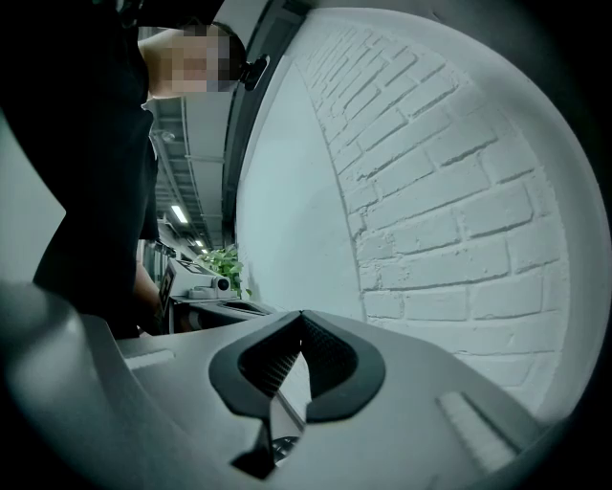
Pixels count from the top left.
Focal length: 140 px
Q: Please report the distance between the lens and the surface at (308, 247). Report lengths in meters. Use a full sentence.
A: The distance from the camera to the surface at (308, 247) is 0.520 meters.
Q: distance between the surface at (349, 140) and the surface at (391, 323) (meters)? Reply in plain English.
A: Straight-line distance, the surface at (349, 140) to the surface at (391, 323): 0.457 meters.
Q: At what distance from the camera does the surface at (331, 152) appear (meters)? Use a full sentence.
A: Looking through the camera, the surface at (331, 152) is about 0.394 meters away.
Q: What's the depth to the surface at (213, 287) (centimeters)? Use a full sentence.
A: The surface at (213, 287) lies at roughly 18.5 centimeters from the camera.
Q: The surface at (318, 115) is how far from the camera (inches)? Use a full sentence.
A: The surface at (318, 115) sits 16.9 inches from the camera.
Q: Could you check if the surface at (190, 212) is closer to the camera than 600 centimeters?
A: Yes
